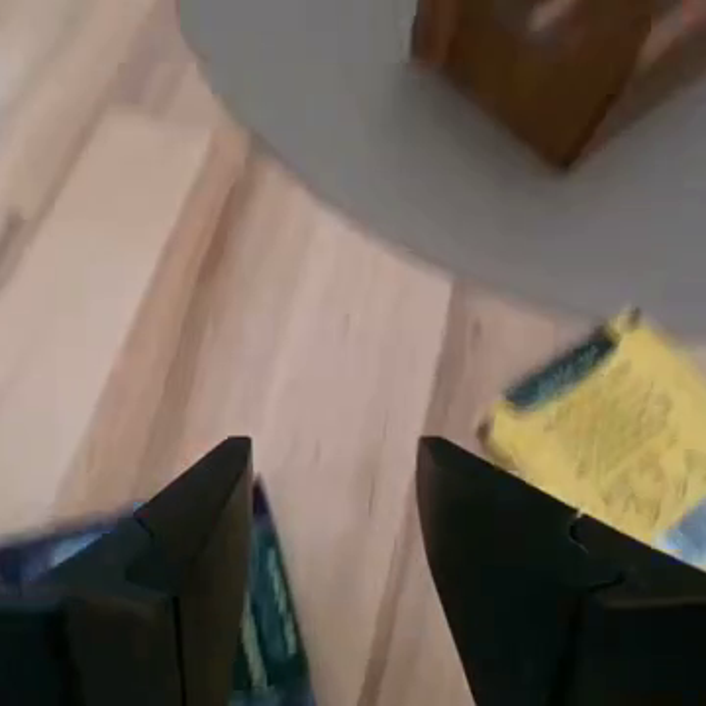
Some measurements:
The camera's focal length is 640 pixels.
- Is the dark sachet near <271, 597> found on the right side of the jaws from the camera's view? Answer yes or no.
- No
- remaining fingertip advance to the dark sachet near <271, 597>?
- Approximately 35 millimetres
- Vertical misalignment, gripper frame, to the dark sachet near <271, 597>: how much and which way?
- Down 57 millimetres
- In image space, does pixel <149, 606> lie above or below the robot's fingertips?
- Below
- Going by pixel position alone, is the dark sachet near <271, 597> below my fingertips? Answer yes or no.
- Yes
